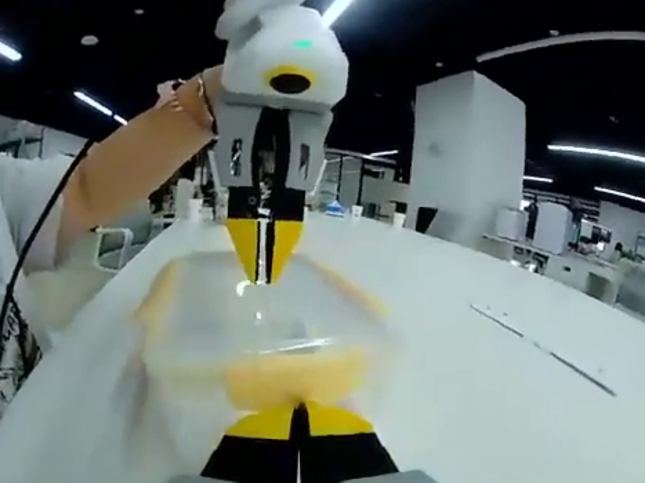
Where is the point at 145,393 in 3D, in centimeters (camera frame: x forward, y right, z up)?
(16.4, -13.0, -11.0)

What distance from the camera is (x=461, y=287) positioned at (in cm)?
55.7

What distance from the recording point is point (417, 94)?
346.1cm

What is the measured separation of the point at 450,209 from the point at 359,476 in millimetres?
3266

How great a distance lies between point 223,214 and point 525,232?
2685mm

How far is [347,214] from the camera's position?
75.49 inches

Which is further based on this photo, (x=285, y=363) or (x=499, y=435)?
(x=499, y=435)

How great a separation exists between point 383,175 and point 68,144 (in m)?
6.728

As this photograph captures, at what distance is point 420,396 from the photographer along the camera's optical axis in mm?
206

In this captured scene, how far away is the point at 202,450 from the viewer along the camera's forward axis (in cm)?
12.8

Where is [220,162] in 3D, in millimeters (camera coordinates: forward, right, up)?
(186, -68, 56)

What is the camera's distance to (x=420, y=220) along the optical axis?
2.995 metres

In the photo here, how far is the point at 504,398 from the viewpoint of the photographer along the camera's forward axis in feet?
0.654

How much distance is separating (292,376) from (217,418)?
91 mm

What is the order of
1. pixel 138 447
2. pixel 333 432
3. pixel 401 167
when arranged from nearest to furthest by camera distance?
pixel 333 432 → pixel 138 447 → pixel 401 167

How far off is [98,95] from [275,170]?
5.462 meters

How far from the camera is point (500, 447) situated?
0.140 metres

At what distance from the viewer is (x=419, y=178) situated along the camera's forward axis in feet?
11.540

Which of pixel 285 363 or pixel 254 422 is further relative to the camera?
pixel 285 363

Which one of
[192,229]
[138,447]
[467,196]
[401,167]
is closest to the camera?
[138,447]

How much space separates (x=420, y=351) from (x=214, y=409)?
215 millimetres

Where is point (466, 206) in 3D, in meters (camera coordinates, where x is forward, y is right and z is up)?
(2.766, 1.488, 0.398)

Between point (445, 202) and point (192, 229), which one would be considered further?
point (445, 202)
